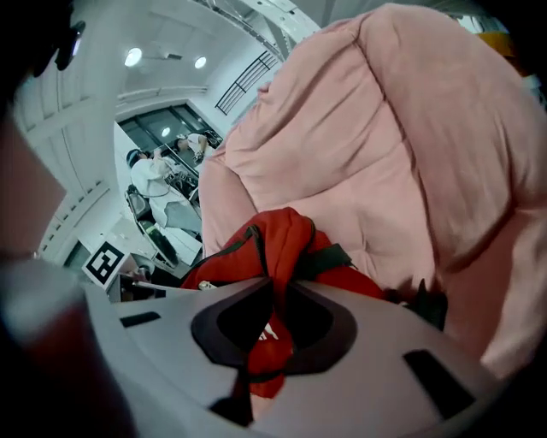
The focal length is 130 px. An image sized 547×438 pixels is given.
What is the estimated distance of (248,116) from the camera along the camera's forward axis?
0.213m

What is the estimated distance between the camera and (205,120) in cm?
424.2

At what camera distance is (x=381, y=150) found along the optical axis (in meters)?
0.139

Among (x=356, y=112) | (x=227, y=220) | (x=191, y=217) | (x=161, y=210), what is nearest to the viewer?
(x=356, y=112)

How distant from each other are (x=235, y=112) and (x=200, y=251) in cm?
537.4

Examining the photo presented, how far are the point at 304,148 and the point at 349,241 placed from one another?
185mm

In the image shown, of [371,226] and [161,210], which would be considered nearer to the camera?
[371,226]

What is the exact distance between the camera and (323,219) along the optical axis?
0.250m

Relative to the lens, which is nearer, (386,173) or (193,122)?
(386,173)

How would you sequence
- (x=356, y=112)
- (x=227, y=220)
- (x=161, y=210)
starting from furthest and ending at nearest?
(x=161, y=210) > (x=227, y=220) > (x=356, y=112)

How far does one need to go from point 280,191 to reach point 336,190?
109 millimetres

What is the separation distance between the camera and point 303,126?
16.3cm

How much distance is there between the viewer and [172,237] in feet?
6.506

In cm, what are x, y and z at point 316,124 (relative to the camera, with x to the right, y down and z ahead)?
(5.5, -12.8, 15.5)

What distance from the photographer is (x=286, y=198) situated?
0.901 ft

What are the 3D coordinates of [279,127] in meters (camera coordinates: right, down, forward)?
(0.002, -0.138, 0.178)

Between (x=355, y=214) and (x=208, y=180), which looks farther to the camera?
(x=208, y=180)

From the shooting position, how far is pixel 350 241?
22.4 cm

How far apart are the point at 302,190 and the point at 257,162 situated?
103 mm

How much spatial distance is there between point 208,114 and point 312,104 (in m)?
6.401

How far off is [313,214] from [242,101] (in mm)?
6018

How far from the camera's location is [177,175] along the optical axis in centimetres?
253.6

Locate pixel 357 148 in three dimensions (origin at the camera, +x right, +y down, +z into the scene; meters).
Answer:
(0.113, -0.095, 0.153)
